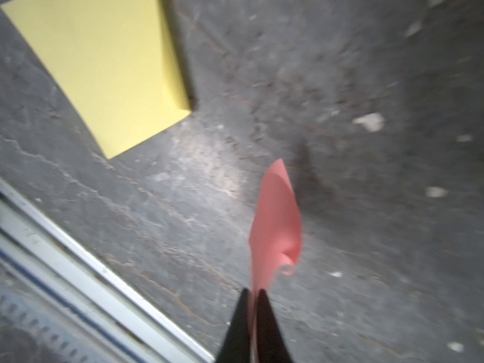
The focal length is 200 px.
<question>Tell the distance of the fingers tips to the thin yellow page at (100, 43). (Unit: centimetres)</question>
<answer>14.3 cm</answer>
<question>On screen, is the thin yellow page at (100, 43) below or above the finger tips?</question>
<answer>above</answer>
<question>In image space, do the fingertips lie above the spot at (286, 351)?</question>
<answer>yes</answer>
